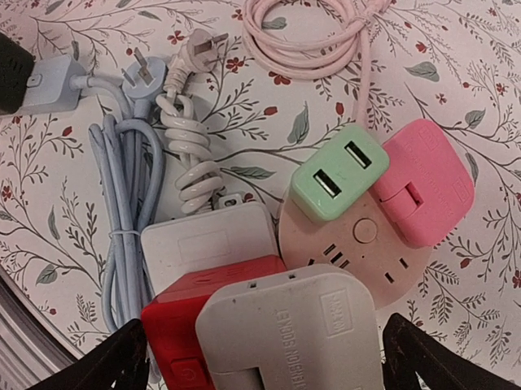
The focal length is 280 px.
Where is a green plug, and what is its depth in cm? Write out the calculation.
Location: (343, 170)
Opposite edges: (316, 152), (358, 196)
Size in pixels = √((358 − 316)² + (196 − 152)²) = 61 px
True size ≈ 2.4 cm
Depth = focal length × true size / size in pixels = 280 × 2.4 / 61 = 11.0 cm
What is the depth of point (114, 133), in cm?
16.2
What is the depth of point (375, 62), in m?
0.188
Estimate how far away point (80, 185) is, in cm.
18.6
